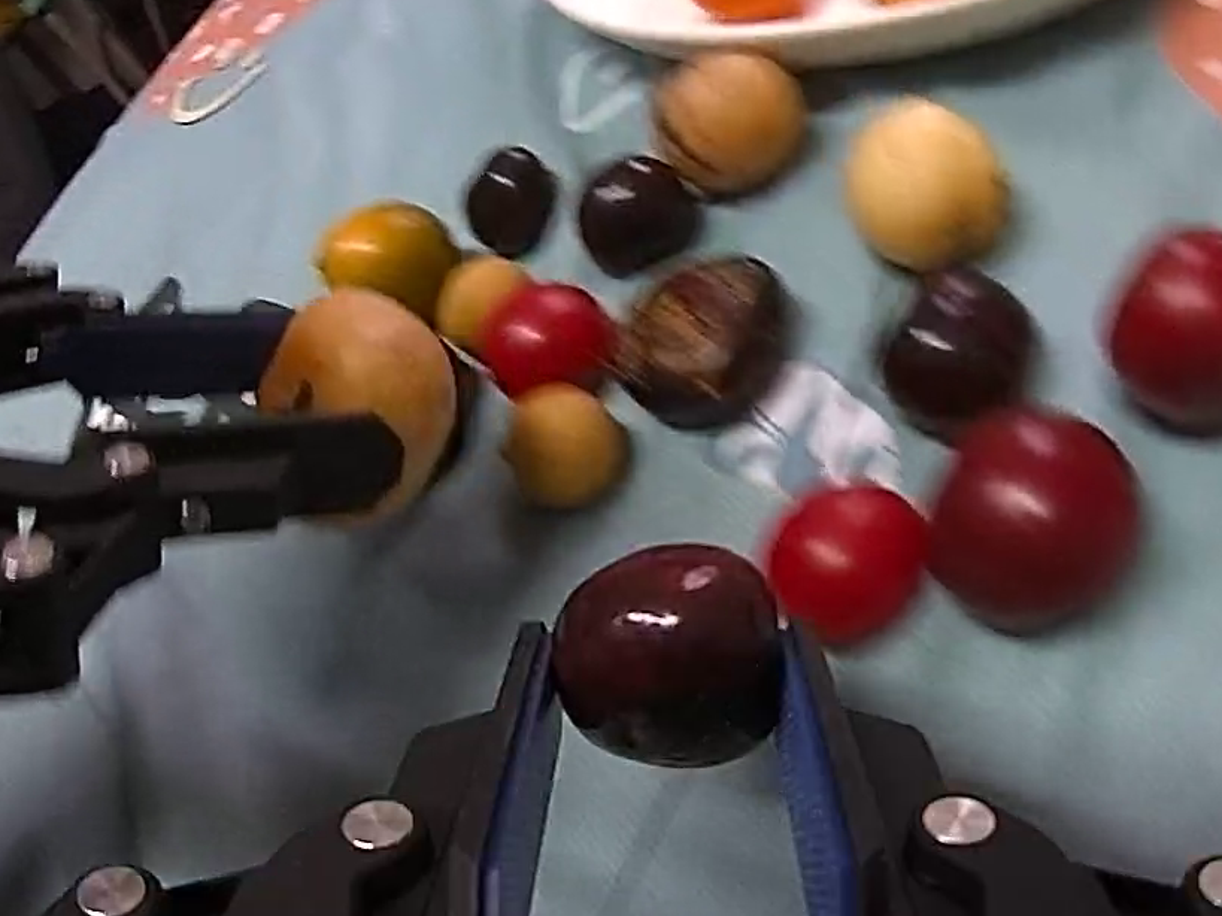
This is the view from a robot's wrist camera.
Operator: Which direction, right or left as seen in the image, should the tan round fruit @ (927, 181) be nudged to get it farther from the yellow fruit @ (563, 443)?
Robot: Right.
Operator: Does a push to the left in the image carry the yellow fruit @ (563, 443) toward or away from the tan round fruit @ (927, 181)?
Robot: Away from.
